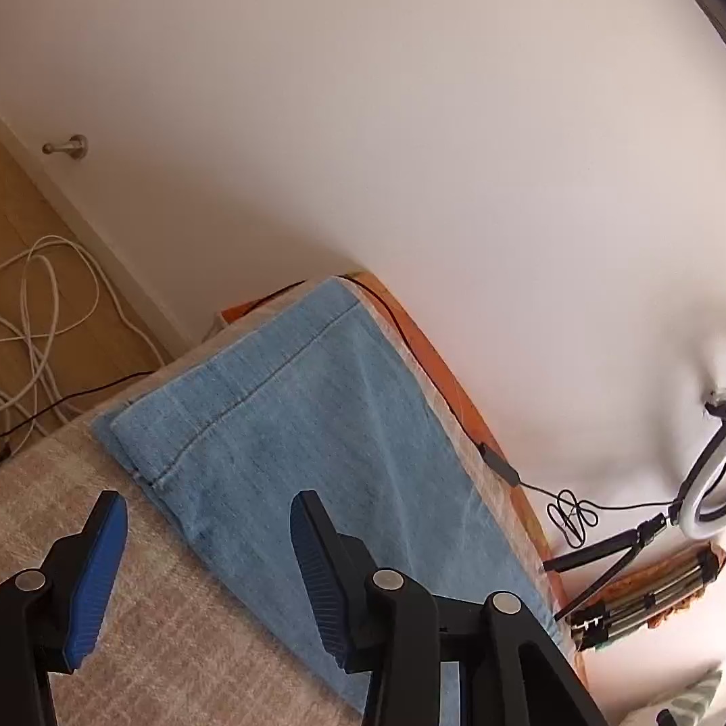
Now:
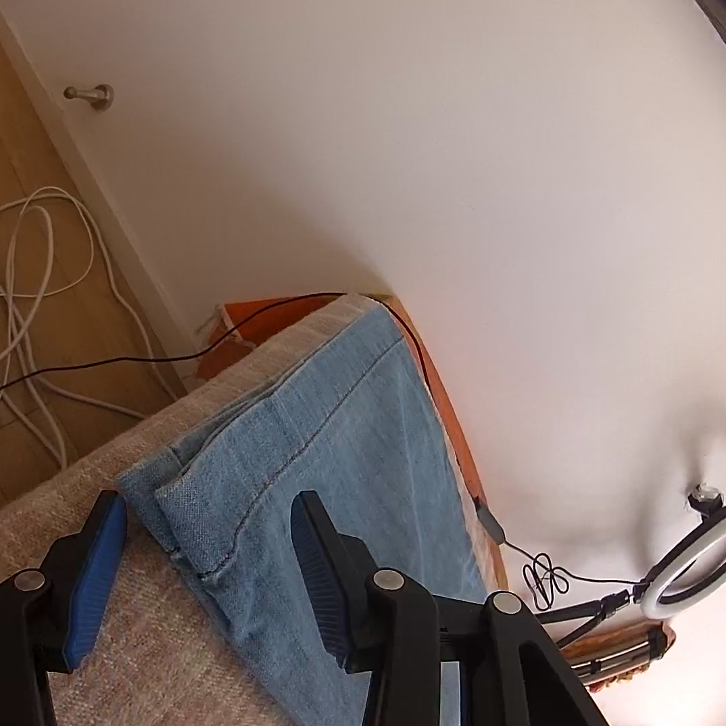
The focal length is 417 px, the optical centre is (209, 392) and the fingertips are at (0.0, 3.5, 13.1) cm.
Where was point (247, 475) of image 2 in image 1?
[191, 415]
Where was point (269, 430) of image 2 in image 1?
[211, 383]
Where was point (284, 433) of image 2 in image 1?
[226, 386]
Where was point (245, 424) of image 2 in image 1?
[187, 380]
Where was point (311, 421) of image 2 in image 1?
[254, 376]
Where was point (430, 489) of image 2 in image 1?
[409, 434]
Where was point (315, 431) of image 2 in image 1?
[259, 383]
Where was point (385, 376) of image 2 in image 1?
[339, 337]
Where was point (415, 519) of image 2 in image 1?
[384, 455]
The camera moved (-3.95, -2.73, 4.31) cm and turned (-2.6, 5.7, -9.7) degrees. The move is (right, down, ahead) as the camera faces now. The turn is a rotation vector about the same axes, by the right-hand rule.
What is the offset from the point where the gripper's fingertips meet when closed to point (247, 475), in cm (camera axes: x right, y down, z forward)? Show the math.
Match in image 1: (191, 415)
Lens distortion: small
Corrected for the turn = (191, 415) rotated by (2.6, -5.7, 9.7) degrees = (147, 389)
Shift in x = 147 − 247 = -100 px
Pixels from centre = 147 − 209 = -62 px
Depth = (focal length × move right − pixels from centre × move ahead) / shift = (417 × (-3.95) − (-62) × 4.31) / (-100) = (-1647.15 − (-267.22)) / (-100) = -1379.93 / (-100) = 13.8 cm
Right of the camera = (x − centre x) × depth / focal length = (247 − 209) × 13.8 / 417 = 1.3 cm
Down from the camera = (y − centre y) × depth / focal length = (475 − 392) × 13.8 / 417 = 2.7 cm
Offset = (right, down, depth) − fingertips = (1.3, 2.7, 13.8) − (0.0, 3.5, 13.1) = (1.3, -0.8, 0.7) cm
Between the fingers? maybe
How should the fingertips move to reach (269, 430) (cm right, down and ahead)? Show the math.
Match in image 1: (211, 383)
Lens distortion: small
Corrected for the turn = (211, 383) rotated by (2.6, -5.7, 9.7) degrees = (173, 361)
Shift in x = 173 − 269 = -96 px
Pixels from centre = 173 − 209 = -36 px
Depth = (focal length × move right − pixels from centre × move ahead) / shift = (417 × (-3.95) − (-36) × 4.31) / (-96) = (-1647.15 − (-155.16)) / (-96) = -1491.99 / (-96) = 15.5 cm
Right of the camera = (x − centre x) × depth / focal length = (269 − 209) × 15.5 / 417 = 2.2 cm
Down from the camera = (y − centre y) × depth / focal length = (430 − 392) × 15.5 / 417 = 1.4 cm
Offset = (right, down, depth) − fingertips = (2.2, 1.4, 15.5) − (0.0, 3.5, 13.1) = (2.2, -2.1, 2.4) cm
Between the fingers? no
